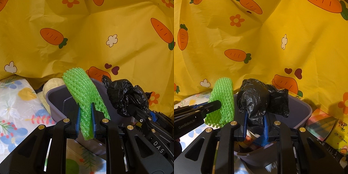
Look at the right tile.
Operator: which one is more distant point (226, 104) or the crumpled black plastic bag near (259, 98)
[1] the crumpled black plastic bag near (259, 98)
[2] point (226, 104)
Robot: 2
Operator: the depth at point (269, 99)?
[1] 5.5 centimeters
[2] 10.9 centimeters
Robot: 2
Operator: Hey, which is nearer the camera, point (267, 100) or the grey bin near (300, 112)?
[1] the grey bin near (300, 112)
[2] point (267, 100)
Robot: 2
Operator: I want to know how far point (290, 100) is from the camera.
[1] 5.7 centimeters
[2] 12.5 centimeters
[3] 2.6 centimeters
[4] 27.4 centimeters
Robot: 4
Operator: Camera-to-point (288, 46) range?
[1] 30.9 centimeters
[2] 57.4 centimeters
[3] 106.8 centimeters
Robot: 1
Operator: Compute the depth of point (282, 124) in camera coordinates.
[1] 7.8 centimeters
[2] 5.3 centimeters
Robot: 1
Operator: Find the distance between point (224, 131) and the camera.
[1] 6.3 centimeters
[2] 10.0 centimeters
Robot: 1
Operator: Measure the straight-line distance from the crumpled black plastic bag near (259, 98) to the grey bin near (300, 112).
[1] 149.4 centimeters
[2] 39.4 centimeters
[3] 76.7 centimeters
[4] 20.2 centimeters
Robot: 4
